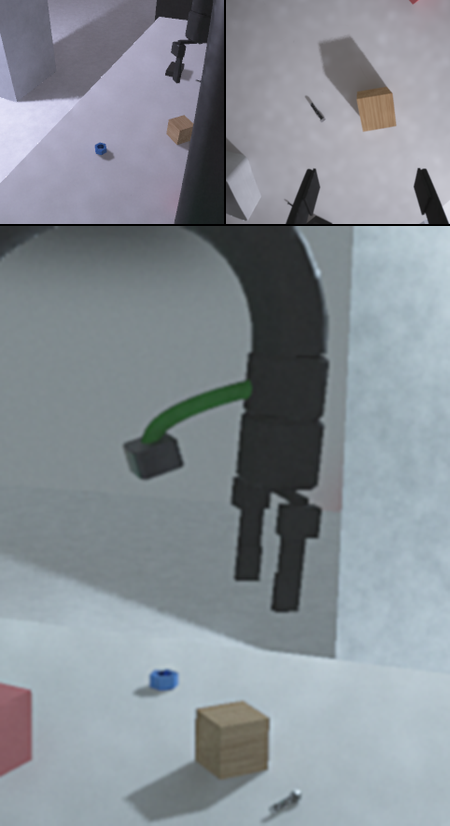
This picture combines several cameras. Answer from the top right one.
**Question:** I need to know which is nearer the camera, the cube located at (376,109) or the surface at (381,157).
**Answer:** the cube located at (376,109)

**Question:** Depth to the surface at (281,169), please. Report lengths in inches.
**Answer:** It's about 12.7 inches away.

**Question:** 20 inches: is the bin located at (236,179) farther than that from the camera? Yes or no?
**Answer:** no

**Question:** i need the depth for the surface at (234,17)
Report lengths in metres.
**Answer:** Looks like 0.237 metres.

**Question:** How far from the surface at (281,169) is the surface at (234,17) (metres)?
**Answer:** About 0.300 metres, straight-line.

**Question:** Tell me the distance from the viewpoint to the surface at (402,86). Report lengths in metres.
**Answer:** Approximately 0.243 metres.

